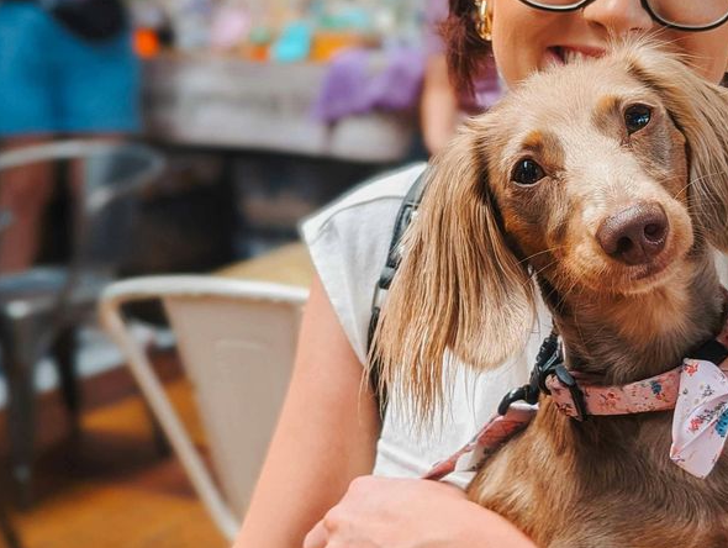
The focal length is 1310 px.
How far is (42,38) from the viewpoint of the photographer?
4713 mm

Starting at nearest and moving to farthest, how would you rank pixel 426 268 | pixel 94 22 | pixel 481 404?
pixel 426 268 → pixel 481 404 → pixel 94 22

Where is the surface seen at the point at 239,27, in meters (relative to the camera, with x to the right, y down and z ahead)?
(-0.51, -1.01, 5.41)

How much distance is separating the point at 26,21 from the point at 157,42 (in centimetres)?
93

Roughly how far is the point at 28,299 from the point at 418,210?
3.12 meters

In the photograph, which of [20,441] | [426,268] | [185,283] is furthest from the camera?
[20,441]

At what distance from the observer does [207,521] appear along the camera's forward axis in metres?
3.61

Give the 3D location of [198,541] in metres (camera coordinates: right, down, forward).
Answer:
(-0.42, 0.69, 3.48)

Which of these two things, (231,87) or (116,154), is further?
(231,87)

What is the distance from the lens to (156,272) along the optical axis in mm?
5355

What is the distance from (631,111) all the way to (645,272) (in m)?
0.13

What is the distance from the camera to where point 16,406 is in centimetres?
382

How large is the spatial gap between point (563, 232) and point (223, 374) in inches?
47.9

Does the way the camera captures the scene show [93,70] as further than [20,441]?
Yes

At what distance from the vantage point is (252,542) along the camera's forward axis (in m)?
1.09

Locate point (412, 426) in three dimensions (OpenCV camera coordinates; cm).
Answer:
(4, 11, 97)

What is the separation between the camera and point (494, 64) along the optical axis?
118cm

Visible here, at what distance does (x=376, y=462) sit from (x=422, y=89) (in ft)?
11.5

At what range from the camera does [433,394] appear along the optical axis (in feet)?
2.53

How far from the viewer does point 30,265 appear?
4.81 meters

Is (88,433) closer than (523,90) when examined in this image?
No

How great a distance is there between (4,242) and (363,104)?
52.4 inches

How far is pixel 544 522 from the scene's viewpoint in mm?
815
